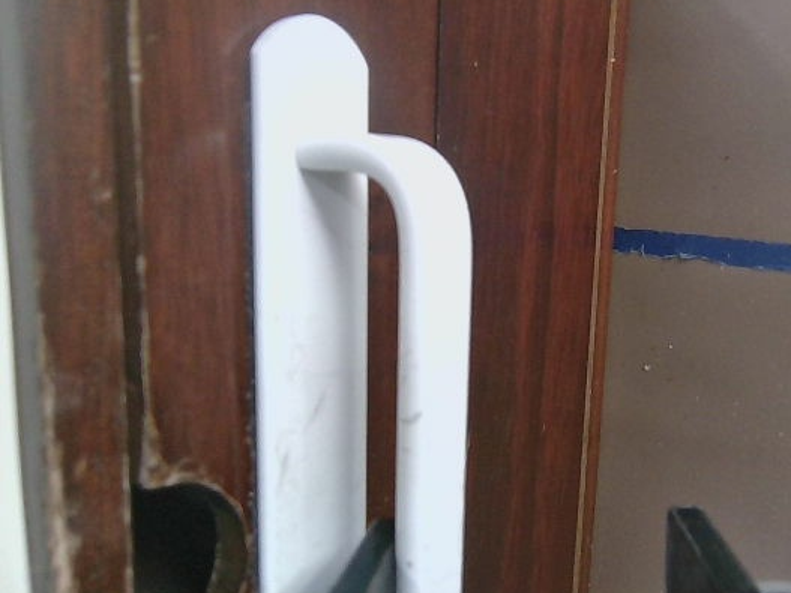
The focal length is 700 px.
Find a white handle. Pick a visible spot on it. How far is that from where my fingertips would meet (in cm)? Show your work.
Where the fingertips would meet: pixel (535, 541), depth ≈ 16.0 cm
White handle: pixel (308, 63), depth ≈ 13.0 cm
Ahead = object depth − fingertip depth = 13.0 − 16.0 = -3.0 cm
Right of the fingertips ≈ -4.5 cm
Down from the fingertips ≈ -10.0 cm
Total distance = √(ahead² + right² + down²) = √((-3.0)² + (-4.5)² + (-10.0)²) = 11.4 cm
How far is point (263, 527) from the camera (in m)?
0.134
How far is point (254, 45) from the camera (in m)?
0.124
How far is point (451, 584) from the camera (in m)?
0.130
